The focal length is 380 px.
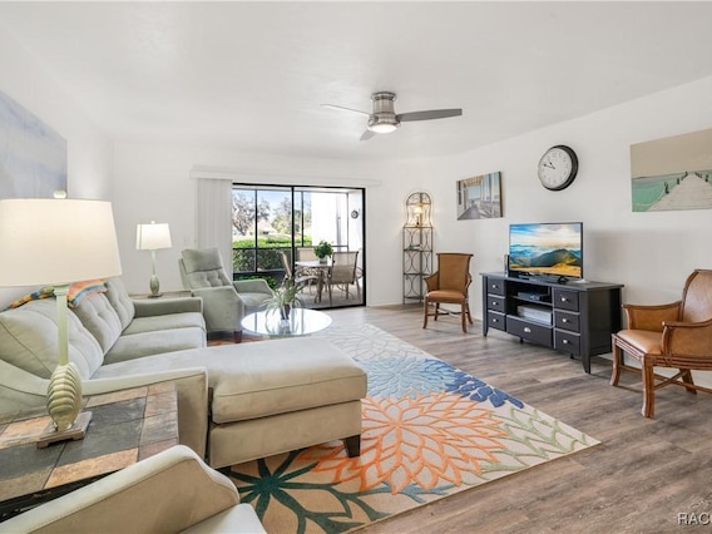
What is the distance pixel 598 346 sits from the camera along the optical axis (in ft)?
11.0

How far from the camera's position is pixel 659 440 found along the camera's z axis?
219 centimetres

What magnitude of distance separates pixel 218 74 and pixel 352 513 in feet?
9.83

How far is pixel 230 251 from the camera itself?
563cm

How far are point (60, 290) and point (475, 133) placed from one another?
443 cm

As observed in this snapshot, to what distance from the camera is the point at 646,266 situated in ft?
11.0

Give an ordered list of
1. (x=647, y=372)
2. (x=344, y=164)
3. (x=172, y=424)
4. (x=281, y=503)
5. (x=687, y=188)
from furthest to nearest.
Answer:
(x=344, y=164)
(x=687, y=188)
(x=647, y=372)
(x=281, y=503)
(x=172, y=424)

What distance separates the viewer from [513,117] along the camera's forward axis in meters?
3.95

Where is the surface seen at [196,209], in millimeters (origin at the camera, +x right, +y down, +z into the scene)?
(-2207, -791, 5402)

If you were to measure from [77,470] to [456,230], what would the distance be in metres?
5.44

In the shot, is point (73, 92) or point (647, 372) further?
point (73, 92)

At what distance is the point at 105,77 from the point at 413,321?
13.8ft

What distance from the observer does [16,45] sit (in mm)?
2439

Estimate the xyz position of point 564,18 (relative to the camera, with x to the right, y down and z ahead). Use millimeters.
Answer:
(1185, -1410, 2131)

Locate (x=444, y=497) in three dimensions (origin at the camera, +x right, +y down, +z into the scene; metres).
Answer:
(0.41, 1.07, 1.78)

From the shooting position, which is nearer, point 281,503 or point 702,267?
point 281,503

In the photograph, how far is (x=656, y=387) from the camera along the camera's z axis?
8.29 ft

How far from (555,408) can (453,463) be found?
1071 millimetres

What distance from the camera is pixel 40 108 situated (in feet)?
9.11

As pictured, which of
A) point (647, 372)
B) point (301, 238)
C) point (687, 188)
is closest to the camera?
point (647, 372)

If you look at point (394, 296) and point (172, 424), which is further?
point (394, 296)

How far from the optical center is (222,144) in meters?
5.17

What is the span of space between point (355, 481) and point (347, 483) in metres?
0.04
